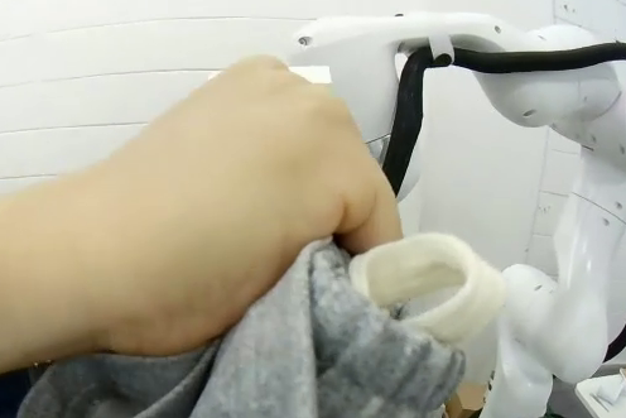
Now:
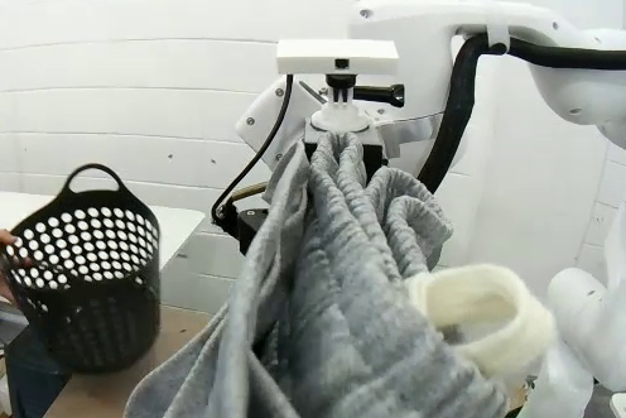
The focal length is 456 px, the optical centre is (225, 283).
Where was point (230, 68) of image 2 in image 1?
[160, 100]
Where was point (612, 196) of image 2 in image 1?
[557, 184]
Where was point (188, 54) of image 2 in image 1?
[118, 89]
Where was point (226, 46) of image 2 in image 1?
[155, 77]
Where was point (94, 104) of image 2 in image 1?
[29, 147]
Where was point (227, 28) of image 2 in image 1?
[155, 59]
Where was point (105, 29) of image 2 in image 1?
[35, 71]
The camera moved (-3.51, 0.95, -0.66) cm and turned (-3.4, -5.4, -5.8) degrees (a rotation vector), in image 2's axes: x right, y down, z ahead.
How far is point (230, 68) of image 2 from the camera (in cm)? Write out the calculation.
In image 1: (160, 100)
Lens distortion: too large to triangulate
Depth by eye ≈ 151.4 cm
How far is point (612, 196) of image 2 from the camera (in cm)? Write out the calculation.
In image 1: (557, 184)
Lens distortion: too large to triangulate
Depth by eye ≈ 133.5 cm
